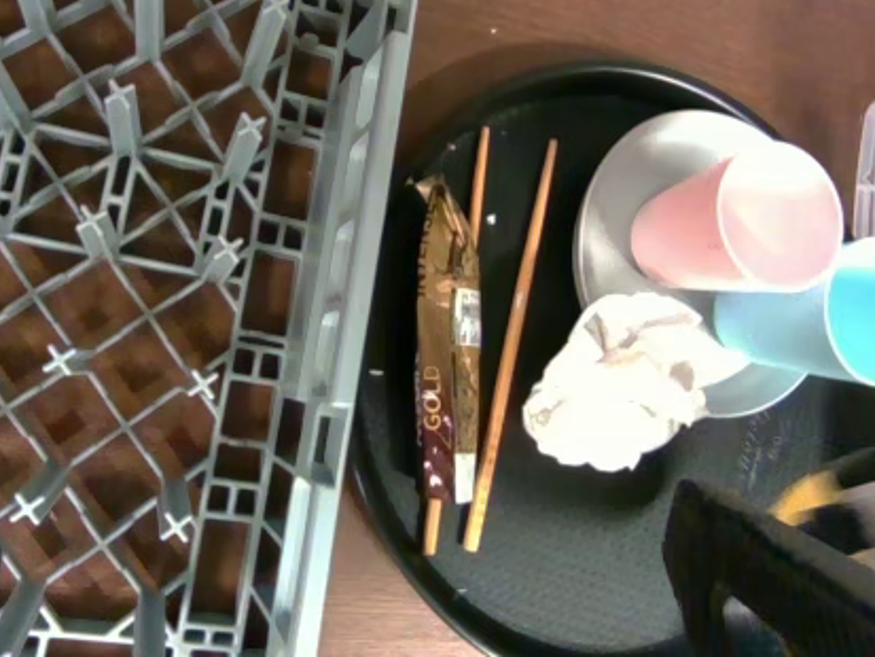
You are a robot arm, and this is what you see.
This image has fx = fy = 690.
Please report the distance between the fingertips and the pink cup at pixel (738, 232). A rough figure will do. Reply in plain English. About 13 inches straight-line.
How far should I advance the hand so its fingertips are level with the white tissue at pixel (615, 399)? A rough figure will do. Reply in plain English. 9 inches along the approach axis.
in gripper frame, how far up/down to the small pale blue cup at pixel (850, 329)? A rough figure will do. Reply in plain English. The up/down move of the end effector in its own frame that lines it up with the small pale blue cup at pixel (850, 329) is 5 inches down.
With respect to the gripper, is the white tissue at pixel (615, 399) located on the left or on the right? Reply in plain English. Right, judging by the image.
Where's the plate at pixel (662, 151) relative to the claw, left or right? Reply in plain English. Easy: right.
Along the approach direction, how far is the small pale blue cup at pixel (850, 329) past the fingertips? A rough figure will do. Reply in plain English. Still 10 inches.
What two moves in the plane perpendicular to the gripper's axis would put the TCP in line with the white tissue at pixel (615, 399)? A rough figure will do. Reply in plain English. In gripper coordinates, pointing the fingers straight at the white tissue at pixel (615, 399) calls for a shift of 6 inches to the right and 6 inches down.
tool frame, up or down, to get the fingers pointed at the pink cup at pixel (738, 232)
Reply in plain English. For pointing at the pink cup at pixel (738, 232), the required vertical shift in the gripper frame is down.
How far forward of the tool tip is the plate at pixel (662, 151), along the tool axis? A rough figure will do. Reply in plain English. Roughly 13 inches.
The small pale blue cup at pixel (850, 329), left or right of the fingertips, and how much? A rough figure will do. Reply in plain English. For the small pale blue cup at pixel (850, 329): 11 inches to the right.
